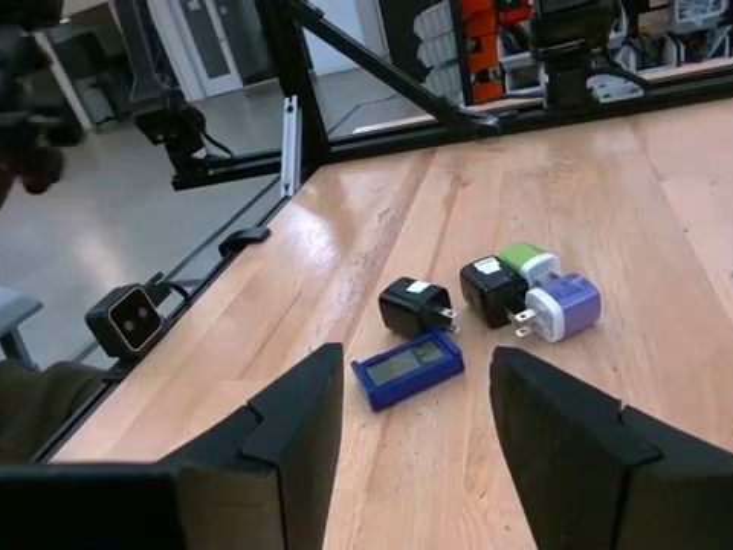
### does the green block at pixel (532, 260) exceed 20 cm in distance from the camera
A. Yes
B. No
A. Yes

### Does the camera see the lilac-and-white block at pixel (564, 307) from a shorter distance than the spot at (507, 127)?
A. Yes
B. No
A. Yes

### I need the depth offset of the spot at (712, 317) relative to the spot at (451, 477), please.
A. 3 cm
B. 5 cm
B. 5 cm

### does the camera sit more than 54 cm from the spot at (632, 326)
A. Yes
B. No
B. No

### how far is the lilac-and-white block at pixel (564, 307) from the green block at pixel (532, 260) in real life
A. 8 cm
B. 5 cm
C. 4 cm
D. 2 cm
B. 5 cm

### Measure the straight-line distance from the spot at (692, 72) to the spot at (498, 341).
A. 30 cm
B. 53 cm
B. 53 cm

